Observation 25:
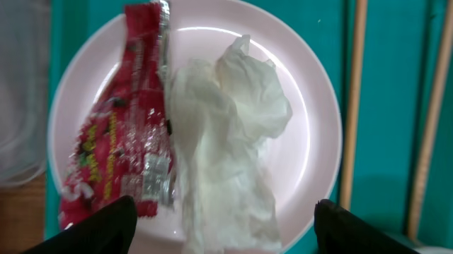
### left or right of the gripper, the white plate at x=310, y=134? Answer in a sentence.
I'm going with right.

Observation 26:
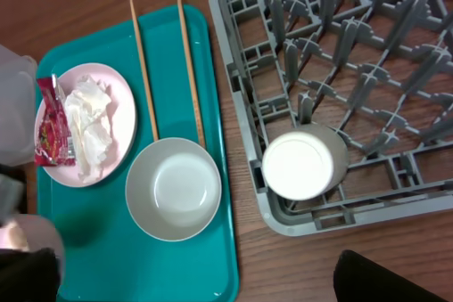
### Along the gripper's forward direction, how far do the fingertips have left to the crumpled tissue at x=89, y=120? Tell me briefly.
About 341 millimeters along the axis.

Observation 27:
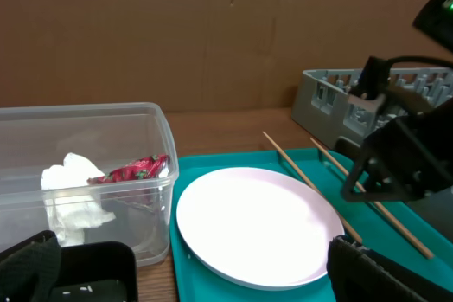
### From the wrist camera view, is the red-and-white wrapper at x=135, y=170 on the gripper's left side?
yes

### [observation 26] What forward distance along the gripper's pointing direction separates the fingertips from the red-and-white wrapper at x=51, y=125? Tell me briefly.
About 348 millimeters.

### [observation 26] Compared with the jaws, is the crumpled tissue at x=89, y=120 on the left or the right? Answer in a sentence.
I'm going with left.

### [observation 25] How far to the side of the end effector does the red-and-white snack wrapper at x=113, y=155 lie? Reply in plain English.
Roughly 70 millimeters to the left for the red-and-white snack wrapper at x=113, y=155.

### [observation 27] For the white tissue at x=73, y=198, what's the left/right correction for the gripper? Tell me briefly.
Maybe 97 millimeters to the left.

